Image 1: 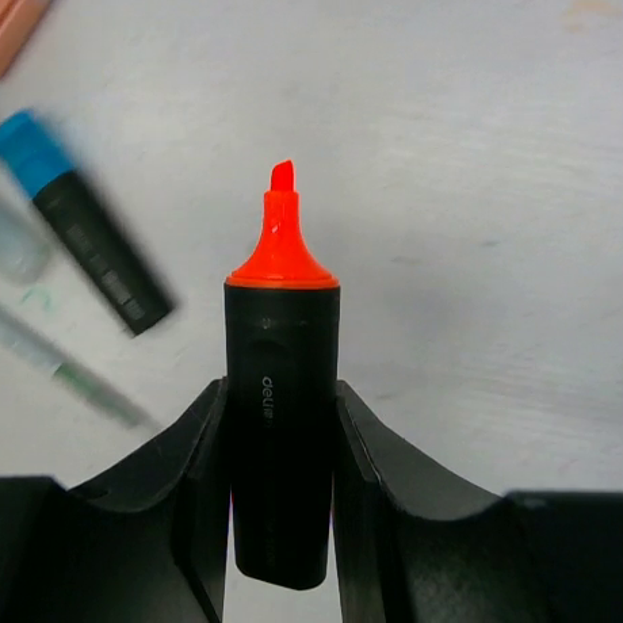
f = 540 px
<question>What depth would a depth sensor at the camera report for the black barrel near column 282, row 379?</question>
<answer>11.4cm</answer>
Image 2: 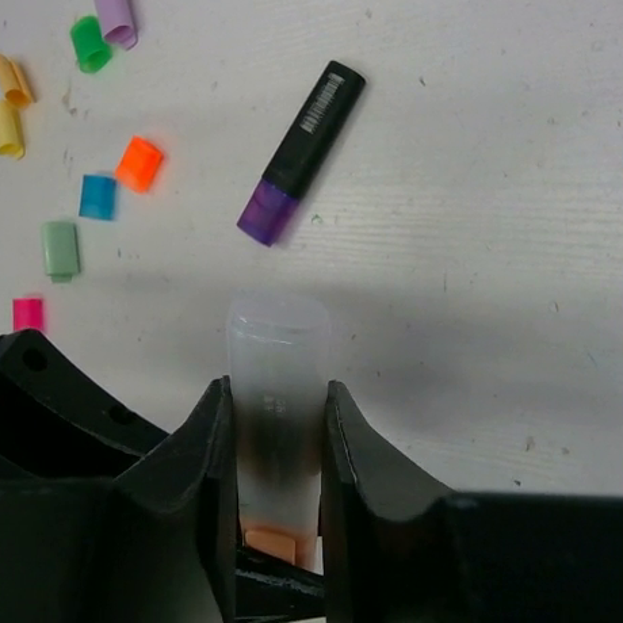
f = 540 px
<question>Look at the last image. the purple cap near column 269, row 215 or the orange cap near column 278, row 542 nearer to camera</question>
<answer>the orange cap</answer>
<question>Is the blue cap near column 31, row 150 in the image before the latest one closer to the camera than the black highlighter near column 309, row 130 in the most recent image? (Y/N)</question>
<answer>Y</answer>
